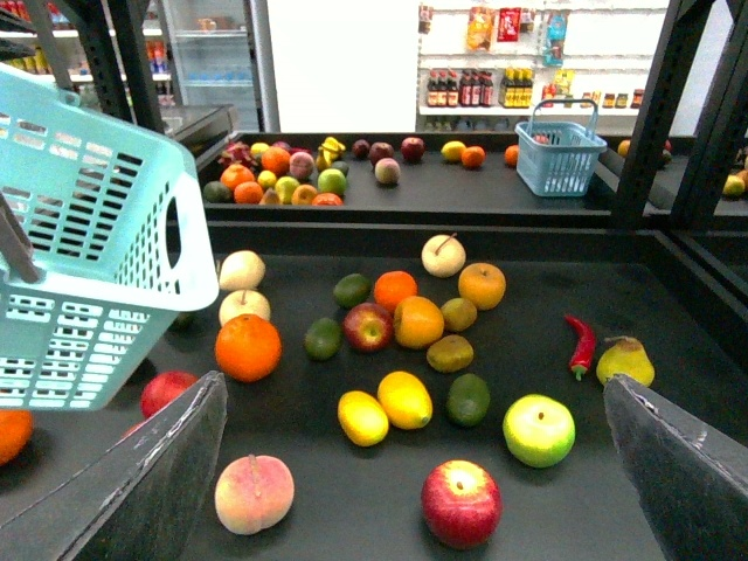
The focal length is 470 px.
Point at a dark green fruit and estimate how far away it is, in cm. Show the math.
Location: (469, 399)
Endpoints: (460, 426), (476, 376)
Size in the image = √((476 − 460)² + (426 − 376)²) = 52 px
Actual size ≈ 7.2 cm
Depth = focal length × actual size / size in the image = 470 × 7.2 / 52 = 65.1 cm
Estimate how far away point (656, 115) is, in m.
0.914
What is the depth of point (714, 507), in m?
0.072
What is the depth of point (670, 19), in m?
0.845
